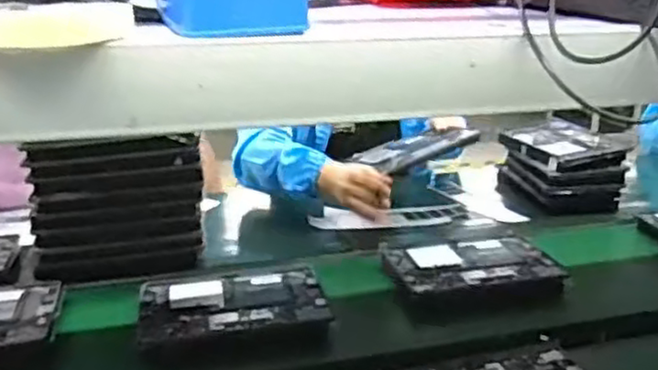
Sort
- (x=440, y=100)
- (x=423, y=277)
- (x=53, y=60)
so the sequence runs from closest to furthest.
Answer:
(x=53, y=60) → (x=440, y=100) → (x=423, y=277)

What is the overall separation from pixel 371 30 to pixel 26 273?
2.785ft

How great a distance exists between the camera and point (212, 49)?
1.228 ft

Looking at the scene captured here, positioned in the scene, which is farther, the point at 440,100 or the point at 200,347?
the point at 200,347

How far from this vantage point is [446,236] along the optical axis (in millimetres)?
1193

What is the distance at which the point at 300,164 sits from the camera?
126.0cm

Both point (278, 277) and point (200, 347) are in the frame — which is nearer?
point (200, 347)

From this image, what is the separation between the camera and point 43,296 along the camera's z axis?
100.6 cm

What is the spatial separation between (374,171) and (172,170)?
327 millimetres

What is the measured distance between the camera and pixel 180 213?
1123mm

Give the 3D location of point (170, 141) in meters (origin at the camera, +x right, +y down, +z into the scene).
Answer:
(-0.237, -0.066, 1.065)

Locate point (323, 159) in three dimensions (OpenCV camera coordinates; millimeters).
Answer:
(-9, -45, 1236)

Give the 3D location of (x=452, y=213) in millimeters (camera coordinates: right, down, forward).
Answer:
(239, 55, 1335)

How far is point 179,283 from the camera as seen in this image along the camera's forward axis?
1.033 metres

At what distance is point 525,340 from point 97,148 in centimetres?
66.9

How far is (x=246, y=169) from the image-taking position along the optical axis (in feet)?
4.517

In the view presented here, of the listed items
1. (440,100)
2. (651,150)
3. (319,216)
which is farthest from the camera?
(651,150)

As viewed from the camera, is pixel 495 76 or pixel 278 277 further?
pixel 278 277

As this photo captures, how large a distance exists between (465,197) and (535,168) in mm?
216

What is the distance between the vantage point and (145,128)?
1.238 ft

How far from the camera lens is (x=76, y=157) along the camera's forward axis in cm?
105.1

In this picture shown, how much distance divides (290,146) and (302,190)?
0.114 metres

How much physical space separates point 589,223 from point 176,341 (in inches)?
32.65
